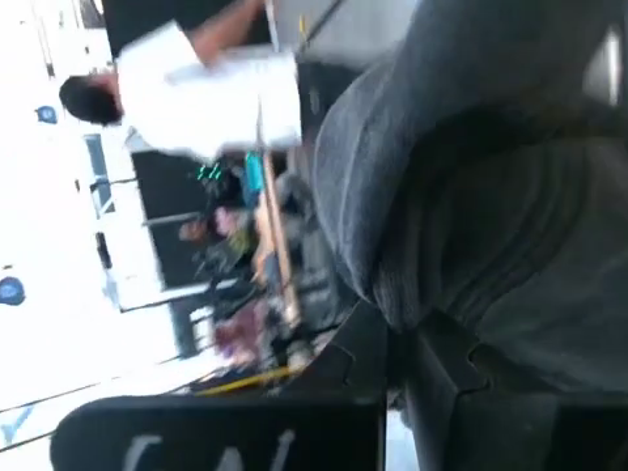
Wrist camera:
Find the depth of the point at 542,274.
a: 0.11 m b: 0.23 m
a: 0.11 m

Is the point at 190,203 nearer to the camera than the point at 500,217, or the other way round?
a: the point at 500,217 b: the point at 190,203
a: the point at 500,217

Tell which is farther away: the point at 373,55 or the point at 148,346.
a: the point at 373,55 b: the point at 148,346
b: the point at 148,346

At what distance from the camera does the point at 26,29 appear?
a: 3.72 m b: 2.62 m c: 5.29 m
a: 3.72 m

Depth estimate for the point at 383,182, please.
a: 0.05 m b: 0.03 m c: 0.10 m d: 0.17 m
c: 0.10 m

